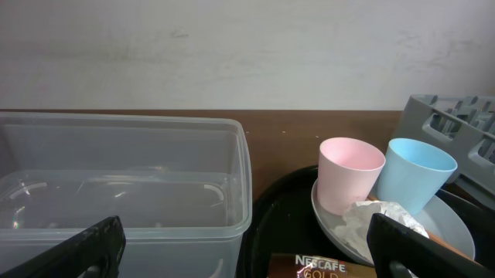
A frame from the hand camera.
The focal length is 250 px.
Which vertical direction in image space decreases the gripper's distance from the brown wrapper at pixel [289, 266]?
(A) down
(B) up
(A)
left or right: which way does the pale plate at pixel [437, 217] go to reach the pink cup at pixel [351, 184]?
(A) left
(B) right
(A)
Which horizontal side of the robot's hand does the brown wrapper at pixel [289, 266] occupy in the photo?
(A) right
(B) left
(A)
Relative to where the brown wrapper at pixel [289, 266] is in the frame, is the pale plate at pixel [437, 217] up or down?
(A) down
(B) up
(B)
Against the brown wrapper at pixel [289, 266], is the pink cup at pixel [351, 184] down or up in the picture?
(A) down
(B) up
(B)
